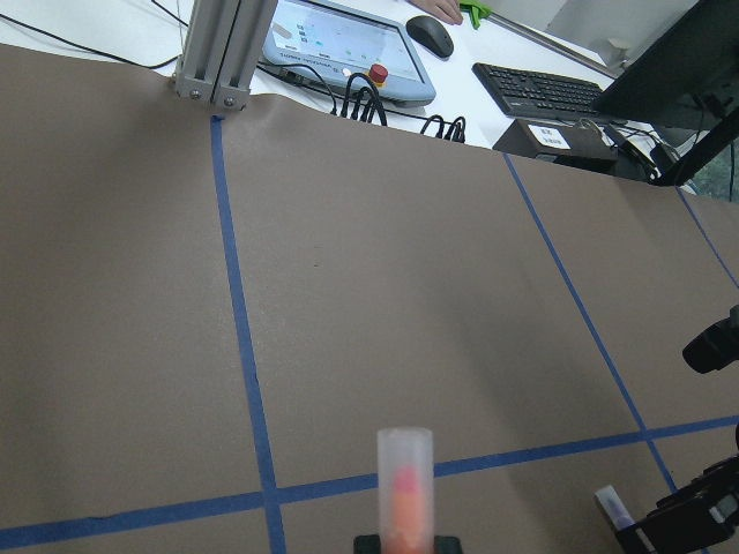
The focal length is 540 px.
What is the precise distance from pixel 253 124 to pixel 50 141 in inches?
7.27

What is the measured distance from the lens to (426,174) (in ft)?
2.044

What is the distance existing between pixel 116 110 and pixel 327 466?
35.2 centimetres

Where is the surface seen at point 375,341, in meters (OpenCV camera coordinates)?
(0.005, 0.052, 0.452)

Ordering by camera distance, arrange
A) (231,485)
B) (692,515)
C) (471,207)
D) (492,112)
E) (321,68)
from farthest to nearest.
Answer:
(492,112) → (321,68) → (471,207) → (692,515) → (231,485)

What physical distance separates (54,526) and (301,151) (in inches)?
15.12

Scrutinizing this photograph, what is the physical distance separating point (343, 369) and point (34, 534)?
8.66 inches

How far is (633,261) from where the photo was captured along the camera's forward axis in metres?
0.722

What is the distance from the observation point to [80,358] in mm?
340

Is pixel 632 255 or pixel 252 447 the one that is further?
pixel 632 255

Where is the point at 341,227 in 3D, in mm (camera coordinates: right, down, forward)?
(-27, -49, 510)

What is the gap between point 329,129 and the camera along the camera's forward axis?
0.588 m

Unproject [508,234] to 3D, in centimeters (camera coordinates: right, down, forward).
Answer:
(16.3, -5.2, 62.8)

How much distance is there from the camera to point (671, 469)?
0.524 m

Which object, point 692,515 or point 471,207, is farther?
point 471,207

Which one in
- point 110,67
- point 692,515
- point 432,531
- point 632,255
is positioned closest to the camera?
point 432,531

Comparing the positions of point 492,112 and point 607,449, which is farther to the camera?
point 492,112

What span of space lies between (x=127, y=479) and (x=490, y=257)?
0.413 m

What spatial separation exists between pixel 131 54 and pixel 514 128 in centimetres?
59.3

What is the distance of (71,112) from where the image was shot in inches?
17.51

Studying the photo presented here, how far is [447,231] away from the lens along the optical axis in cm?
58.0

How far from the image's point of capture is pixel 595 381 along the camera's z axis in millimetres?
548

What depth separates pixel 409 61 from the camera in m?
0.930
